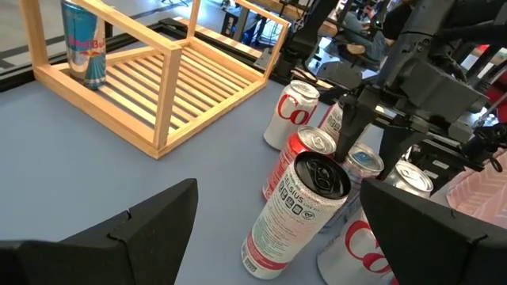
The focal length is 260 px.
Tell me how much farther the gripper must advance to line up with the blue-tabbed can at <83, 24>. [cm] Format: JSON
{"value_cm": 28.3}

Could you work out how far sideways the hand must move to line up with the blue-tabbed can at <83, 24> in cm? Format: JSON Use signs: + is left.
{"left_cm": 24.6}

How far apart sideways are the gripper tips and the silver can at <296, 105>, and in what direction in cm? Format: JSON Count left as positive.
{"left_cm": -5.5}

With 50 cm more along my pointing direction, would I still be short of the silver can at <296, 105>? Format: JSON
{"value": false}

